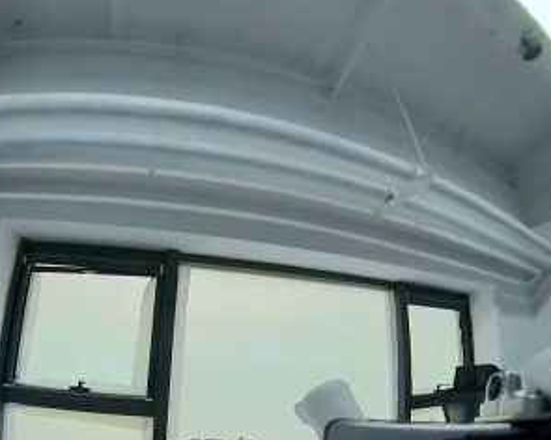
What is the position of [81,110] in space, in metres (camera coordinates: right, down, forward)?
(-0.665, -0.448, 0.896)

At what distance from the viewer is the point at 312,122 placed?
201.2 cm

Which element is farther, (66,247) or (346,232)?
(346,232)

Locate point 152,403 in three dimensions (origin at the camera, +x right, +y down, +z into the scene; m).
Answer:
(-0.585, 0.902, 1.096)

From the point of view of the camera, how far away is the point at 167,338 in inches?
50.55

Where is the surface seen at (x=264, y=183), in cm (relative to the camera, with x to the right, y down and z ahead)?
(-5.1, -17.5, 141.7)

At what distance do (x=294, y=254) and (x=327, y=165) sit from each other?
548mm

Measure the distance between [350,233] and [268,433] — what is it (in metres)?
1.263

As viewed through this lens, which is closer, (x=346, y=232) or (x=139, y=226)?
(x=139, y=226)

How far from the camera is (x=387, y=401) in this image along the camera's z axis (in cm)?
170.1

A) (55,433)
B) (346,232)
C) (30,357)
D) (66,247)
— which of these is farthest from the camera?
(346,232)

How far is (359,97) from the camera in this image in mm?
2472

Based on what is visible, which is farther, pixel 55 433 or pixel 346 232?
pixel 346 232

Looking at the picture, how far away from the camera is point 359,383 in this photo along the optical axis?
5.503ft

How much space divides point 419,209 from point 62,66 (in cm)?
234.1

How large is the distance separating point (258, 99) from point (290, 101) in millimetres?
239

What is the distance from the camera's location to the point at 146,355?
124.7cm

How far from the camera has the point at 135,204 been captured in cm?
133.2

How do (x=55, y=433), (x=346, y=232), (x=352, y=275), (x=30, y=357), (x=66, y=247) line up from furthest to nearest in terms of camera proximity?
1. (x=352, y=275)
2. (x=346, y=232)
3. (x=66, y=247)
4. (x=30, y=357)
5. (x=55, y=433)

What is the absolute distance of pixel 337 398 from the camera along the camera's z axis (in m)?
0.147

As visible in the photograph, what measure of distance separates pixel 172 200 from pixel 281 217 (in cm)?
58.7

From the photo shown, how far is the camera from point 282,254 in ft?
5.359

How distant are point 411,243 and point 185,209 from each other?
4.901ft
